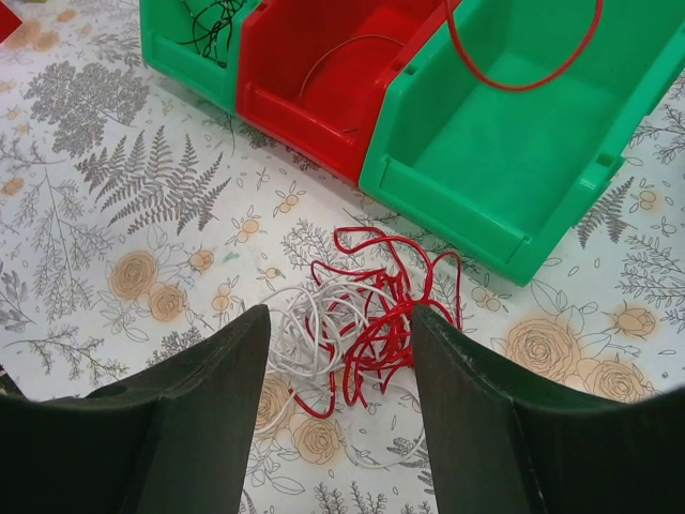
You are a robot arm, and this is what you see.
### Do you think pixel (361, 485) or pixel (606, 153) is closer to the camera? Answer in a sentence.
When pixel (361, 485) and pixel (606, 153) are compared by distance to the camera, the closer is pixel (606, 153).

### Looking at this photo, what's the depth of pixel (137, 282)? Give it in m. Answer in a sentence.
Pixel (137, 282) sits 0.317 m from the camera.

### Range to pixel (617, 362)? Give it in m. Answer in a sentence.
The depth at pixel (617, 362) is 0.234 m.

